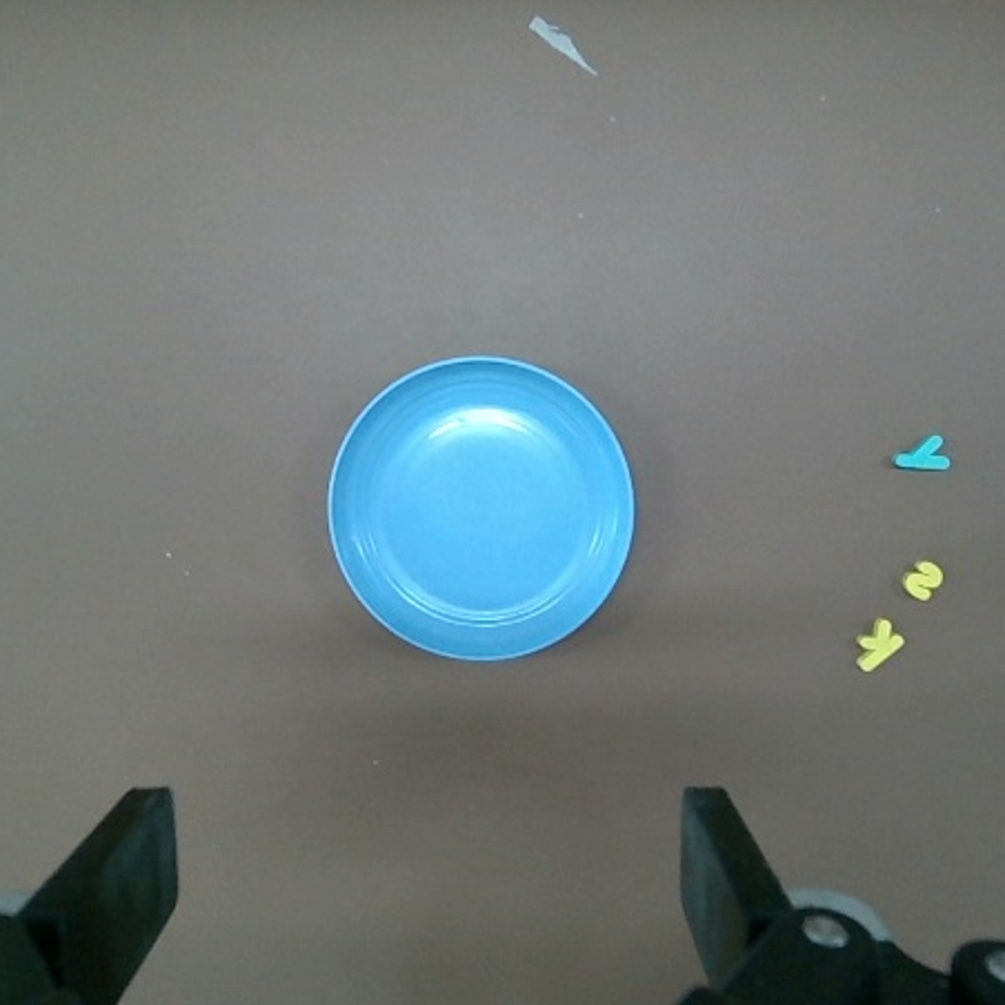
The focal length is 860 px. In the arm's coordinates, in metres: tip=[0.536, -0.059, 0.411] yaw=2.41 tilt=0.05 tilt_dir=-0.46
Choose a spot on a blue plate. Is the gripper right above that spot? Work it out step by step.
Blue plate: pixel (481, 510)
Where the gripper would land: (502, 511)
Offset right in the image ≈ -0.014 m
Offset up in the image ≈ 0.001 m
Image right, in the arm's axes = (cos(yaw), sin(yaw)) = (cos(2.41), sin(2.41)) = (-0.744, 0.668)
Image up, in the arm's axes = (-sin(yaw), cos(yaw)) = (-0.668, -0.744)
Move = offset right · image right + offset up · image up = -0.014 · (-0.744, 0.668) + 0.001 · (-0.668, -0.744) = (0.010, -0.010) m
New position = tip + move = (0.536, -0.059) + (0.010, -0.010) = (0.546, -0.069) m
Distance to move = √(0.010² + (-0.010)²) = 0.014 m
Lined up (within 0.02 m)? 0.014 < 0.02, so yes
